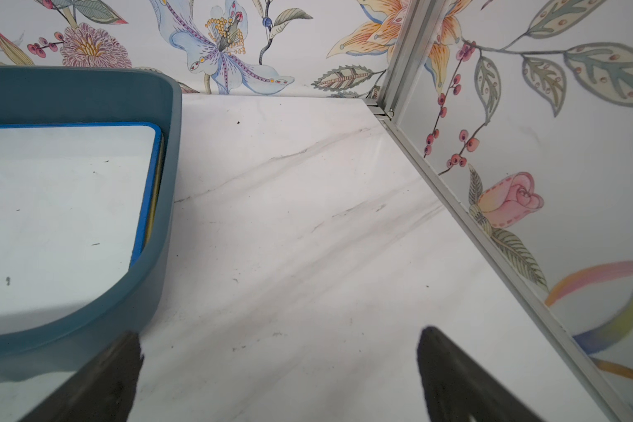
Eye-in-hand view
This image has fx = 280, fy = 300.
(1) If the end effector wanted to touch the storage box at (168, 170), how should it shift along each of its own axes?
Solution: left: 7.1 cm, then up: 2.1 cm, then forward: 10.4 cm
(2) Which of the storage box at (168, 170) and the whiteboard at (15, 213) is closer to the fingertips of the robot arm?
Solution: the storage box
